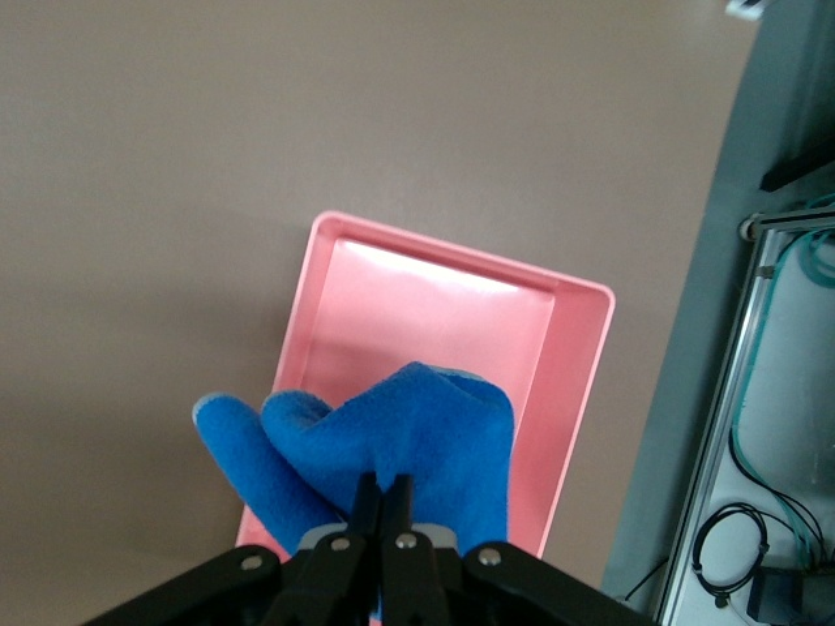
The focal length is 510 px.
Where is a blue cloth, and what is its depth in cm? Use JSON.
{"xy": [433, 424], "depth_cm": 17.6}
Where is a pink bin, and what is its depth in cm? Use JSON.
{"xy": [389, 299], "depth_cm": 47.8}
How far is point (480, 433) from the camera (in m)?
0.18
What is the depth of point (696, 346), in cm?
131.4
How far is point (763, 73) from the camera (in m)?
1.28
